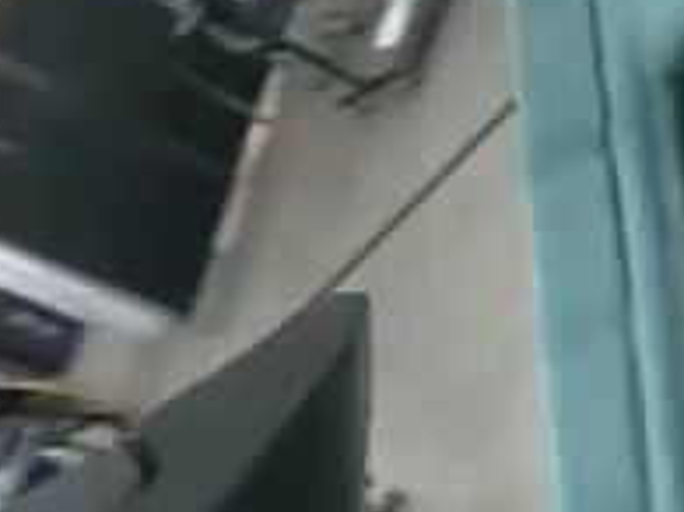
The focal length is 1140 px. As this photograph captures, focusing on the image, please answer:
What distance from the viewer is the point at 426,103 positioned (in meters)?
4.204

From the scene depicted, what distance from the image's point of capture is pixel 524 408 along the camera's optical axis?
276.0cm

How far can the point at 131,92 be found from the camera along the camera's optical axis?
17.824ft

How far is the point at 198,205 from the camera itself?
554.0 cm

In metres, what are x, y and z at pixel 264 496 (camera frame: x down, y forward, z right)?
(0.015, 0.073, -0.004)

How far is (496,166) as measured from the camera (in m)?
3.472

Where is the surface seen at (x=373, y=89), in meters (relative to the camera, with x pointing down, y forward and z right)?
(-0.692, 4.688, 0.140)

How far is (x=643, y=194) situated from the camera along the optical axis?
0.136 m

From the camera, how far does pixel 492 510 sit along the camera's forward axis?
2.702 meters

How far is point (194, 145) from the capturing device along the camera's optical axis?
18.151 ft

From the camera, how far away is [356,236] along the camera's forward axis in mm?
4304

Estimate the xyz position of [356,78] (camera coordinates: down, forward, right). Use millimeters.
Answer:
(-739, 4714, 68)
